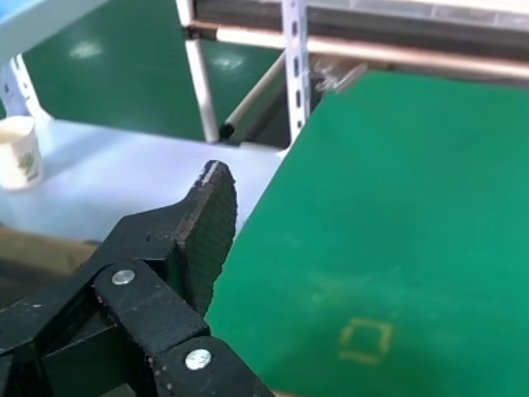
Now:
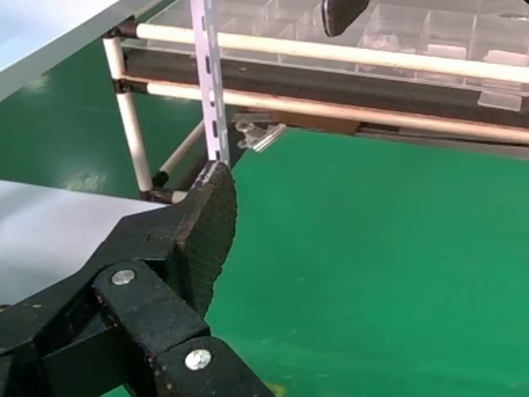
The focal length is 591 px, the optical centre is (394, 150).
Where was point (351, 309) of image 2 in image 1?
[453, 249]
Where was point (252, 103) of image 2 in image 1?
[324, 49]
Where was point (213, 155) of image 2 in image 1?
[293, 95]
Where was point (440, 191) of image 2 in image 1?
out of view
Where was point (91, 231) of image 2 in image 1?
[169, 173]
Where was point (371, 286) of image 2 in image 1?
[473, 226]
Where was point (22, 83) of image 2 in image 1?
out of view
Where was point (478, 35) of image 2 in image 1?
out of view
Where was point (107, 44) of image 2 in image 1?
out of view
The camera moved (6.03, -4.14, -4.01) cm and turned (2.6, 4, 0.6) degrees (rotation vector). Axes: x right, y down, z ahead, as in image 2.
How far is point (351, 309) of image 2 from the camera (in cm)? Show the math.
Match in image 1: (453, 249)
Lens distortion: small
With the camera's turn undone = (453, 249) rotated by (-2.6, -4, -0.6) degrees = (413, 276)
Shift in x = 413 - 351 = 62 px
Pixels from centre = 413 - 394 = 19 px
Depth = (focal length * move right - pixels from centre * move ahead) / shift = (591 * 6.03 - 19 * (-4.01)) / 62 = (3563.73 - (-76.19)) / 62 = 3639.92 / 62 = 58.7 cm
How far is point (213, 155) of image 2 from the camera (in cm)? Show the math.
Match in image 1: (293, 95)
Lens distortion: small
With the camera's turn undone = (293, 95) rotated by (-2.6, -4, -0.6) degrees = (250, 123)
Shift in x = 250 - 213 = 37 px
Pixels from centre = 250 - 394 = -144 px
Depth = (focal length * move right - pixels from centre * move ahead) / shift = (591 * 6.03 - (-144) * (-4.01)) / 37 = (3563.73 - 577.44) / 37 = 2986.29 / 37 = 80.7 cm
